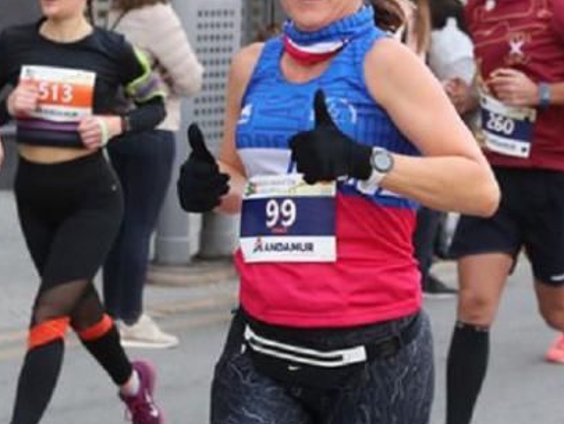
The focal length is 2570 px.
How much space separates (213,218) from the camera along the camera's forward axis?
13749mm

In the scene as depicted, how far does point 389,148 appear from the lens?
509 cm

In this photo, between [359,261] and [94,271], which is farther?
[94,271]

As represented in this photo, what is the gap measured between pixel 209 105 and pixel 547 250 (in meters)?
5.18

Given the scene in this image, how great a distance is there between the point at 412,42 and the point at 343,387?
5273 mm

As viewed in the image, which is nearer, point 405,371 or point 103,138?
point 405,371

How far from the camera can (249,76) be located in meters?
5.27

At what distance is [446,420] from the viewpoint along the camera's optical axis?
8.49 metres

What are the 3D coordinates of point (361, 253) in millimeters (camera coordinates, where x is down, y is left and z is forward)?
(81, -157, 5071)

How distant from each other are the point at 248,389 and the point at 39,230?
3.61 meters

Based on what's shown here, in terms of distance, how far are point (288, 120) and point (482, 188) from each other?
1.34 ft

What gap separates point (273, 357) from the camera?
5030 millimetres

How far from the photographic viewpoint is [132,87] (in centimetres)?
887

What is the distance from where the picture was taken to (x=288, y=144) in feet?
16.4

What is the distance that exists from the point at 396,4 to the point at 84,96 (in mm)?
1554

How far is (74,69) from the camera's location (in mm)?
8693

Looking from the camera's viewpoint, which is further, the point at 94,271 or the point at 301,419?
the point at 94,271

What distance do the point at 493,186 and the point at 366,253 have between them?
28 centimetres

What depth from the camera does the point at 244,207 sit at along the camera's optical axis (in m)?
5.17

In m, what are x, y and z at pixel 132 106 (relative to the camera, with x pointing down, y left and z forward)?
(-0.36, 0.51, 8.87)

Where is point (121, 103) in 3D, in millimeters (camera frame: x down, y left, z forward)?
(-371, 550, 8860)
